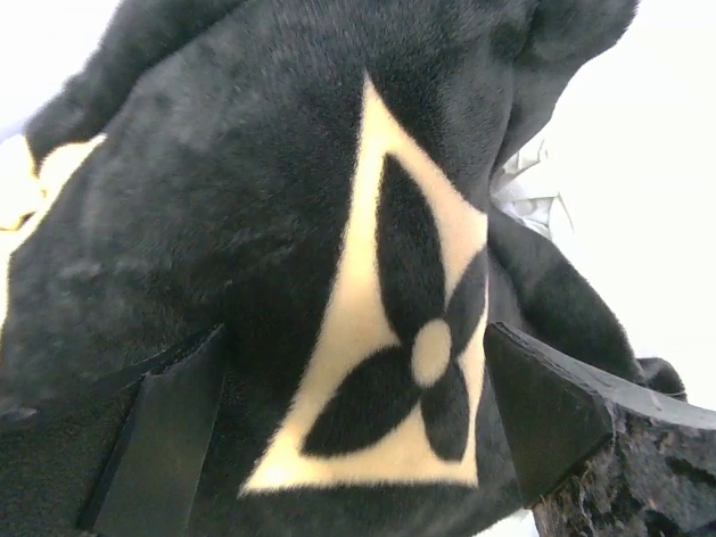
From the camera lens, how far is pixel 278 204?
129mm

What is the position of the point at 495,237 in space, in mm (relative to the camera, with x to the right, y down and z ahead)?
(72, -16, 234)

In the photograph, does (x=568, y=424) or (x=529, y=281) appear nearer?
(x=568, y=424)

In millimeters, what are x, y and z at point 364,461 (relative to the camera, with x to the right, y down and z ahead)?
(2, 67, 153)

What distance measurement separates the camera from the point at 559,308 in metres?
0.255

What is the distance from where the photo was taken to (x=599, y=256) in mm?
341

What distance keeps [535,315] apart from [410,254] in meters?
0.150

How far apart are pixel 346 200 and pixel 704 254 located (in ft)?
1.007

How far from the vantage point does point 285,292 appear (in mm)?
132

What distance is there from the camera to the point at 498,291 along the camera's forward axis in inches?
8.95

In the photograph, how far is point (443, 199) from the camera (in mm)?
142

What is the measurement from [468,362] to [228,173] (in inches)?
4.21

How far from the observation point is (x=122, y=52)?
0.515 feet

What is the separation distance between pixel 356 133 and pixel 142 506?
4.16 inches

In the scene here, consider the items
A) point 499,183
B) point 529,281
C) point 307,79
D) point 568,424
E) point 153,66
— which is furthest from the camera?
point 499,183

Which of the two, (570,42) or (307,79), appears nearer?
(307,79)

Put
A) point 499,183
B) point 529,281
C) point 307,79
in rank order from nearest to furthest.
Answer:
point 307,79
point 529,281
point 499,183

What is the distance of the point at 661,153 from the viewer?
12.79 inches

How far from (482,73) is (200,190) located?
95 mm

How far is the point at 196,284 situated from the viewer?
135 millimetres

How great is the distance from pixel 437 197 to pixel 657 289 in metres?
0.274

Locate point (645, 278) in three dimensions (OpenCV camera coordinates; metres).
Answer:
(0.216, 0.007, 0.329)

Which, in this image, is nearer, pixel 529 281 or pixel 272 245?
pixel 272 245
